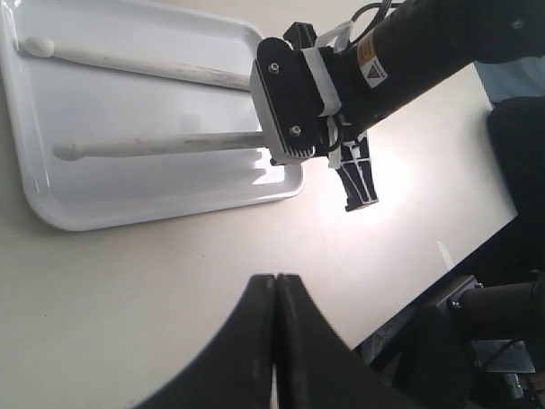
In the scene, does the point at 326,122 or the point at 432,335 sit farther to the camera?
the point at 432,335

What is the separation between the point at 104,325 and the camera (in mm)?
304

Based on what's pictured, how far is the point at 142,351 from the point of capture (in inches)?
12.43

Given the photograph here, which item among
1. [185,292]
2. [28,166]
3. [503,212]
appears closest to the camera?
[28,166]

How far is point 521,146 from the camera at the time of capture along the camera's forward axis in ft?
2.585

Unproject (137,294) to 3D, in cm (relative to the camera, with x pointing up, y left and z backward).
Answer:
(-6.4, 9.7, -32.3)

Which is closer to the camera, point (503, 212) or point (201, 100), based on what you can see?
point (201, 100)

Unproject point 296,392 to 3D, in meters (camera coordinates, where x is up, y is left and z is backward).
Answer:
(-0.028, -0.004, -0.068)

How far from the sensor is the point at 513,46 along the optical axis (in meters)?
0.210

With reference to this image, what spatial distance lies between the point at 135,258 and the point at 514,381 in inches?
18.20

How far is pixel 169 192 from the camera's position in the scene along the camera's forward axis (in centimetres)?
35.9

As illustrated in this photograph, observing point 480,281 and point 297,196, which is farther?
point 480,281

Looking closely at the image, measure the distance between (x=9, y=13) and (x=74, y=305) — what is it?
209 mm

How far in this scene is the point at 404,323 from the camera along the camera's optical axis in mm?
519

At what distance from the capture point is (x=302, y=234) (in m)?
0.444

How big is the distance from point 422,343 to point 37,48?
459 millimetres

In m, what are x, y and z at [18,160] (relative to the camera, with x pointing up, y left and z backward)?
(0.029, 0.165, -0.292)

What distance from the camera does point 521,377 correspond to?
522mm

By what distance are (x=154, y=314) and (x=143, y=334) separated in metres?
0.016

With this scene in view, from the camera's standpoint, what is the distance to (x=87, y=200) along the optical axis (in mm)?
317

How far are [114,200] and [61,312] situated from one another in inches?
3.30

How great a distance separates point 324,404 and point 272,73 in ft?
0.740

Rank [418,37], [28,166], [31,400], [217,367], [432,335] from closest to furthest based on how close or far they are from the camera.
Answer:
[217,367]
[418,37]
[31,400]
[28,166]
[432,335]
